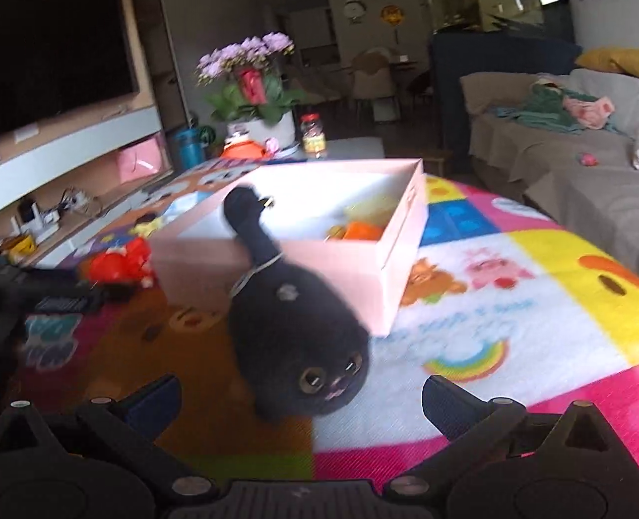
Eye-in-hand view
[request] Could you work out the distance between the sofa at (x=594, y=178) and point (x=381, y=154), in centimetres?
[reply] approx 68.6 centimetres
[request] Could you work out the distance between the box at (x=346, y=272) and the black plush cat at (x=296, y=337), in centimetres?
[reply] approx 7.3 centimetres
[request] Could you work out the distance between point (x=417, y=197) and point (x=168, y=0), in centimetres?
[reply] approx 356.9 centimetres
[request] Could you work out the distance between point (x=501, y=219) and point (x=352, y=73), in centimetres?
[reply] approx 379.5 centimetres
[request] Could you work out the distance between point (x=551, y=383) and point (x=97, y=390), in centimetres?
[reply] approx 30.0 centimetres
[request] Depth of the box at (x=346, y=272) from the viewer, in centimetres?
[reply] About 22.7 centimetres.
